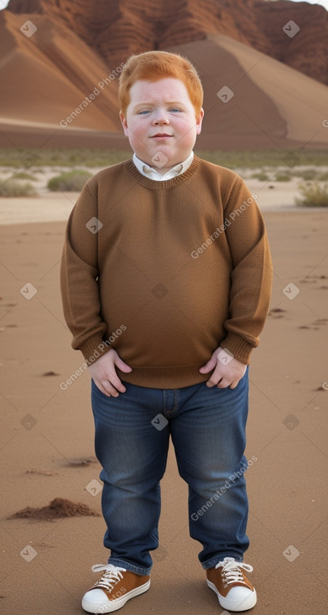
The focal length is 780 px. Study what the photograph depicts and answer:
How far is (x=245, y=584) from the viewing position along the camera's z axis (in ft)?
7.32

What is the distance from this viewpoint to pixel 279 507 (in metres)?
2.80

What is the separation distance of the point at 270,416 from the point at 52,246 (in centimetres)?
585

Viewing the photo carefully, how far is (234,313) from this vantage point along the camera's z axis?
220 cm

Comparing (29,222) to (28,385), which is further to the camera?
(29,222)

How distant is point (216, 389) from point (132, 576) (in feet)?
2.03

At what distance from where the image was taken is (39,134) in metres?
71.8

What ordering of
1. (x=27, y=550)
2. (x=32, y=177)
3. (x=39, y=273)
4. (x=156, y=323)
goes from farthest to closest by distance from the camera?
(x=32, y=177), (x=39, y=273), (x=27, y=550), (x=156, y=323)

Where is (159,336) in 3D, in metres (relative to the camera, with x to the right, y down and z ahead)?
(-0.01, 0.08, 2.15)

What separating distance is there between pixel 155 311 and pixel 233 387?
0.32 metres

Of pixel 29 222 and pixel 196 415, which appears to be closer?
pixel 196 415

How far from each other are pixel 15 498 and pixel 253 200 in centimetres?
145

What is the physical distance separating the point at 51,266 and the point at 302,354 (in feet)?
12.1

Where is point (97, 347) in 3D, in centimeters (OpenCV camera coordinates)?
(-19, 11, 222)

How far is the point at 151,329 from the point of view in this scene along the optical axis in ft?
7.05

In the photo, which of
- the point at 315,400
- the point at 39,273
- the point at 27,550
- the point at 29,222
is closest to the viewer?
the point at 27,550

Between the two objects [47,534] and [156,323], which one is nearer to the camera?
[156,323]

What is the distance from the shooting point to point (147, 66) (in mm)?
2168

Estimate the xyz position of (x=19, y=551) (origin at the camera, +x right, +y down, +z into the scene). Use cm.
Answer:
(-47, 79, 253)

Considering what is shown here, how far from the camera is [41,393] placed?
4.04m

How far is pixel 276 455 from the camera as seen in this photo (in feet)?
10.7

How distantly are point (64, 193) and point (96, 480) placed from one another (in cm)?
1530

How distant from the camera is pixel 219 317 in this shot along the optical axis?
2201mm
